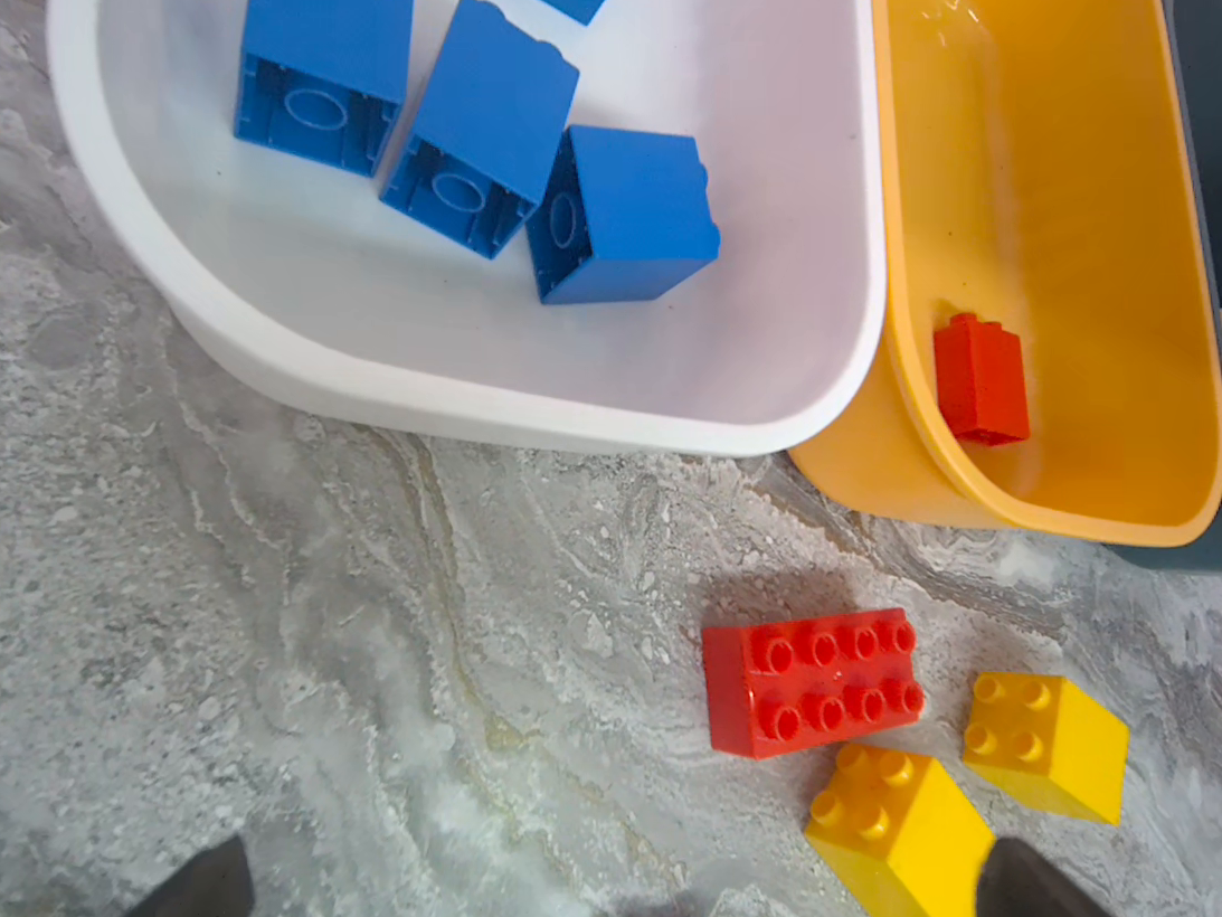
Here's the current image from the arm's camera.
Q: To pan the camera from the blue lego located at (328, 24) toward the yellow brick located at (902, 839), which way should it not turn, right or left?
A: left
Q: Once the image is turned upside down by a half-turn rotation, is the blue lego located at (328, 24) on the left or right of the yellow brick located at (902, 839)?
A: right
